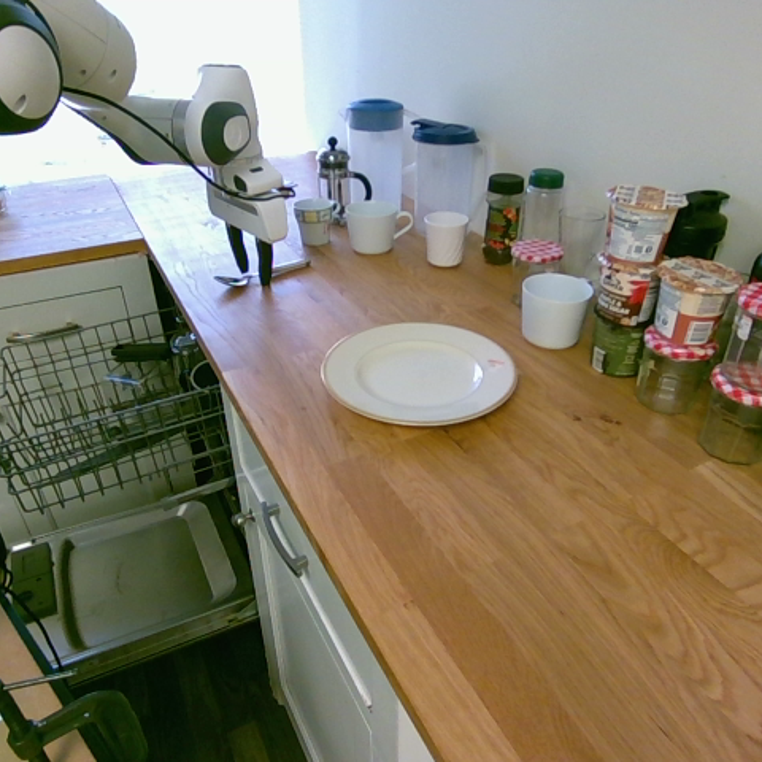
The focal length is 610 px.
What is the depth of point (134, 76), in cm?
68.0
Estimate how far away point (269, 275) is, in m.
1.070
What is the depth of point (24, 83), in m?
0.490
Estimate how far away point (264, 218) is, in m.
0.962
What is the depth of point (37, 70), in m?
0.496
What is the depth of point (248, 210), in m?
1.002
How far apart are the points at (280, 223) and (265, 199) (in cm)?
4.3
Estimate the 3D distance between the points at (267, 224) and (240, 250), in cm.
16.4
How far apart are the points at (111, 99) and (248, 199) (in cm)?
30.0
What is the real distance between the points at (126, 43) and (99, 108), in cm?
8.1
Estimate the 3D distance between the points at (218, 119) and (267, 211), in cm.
15.6
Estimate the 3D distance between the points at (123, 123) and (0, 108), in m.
0.382
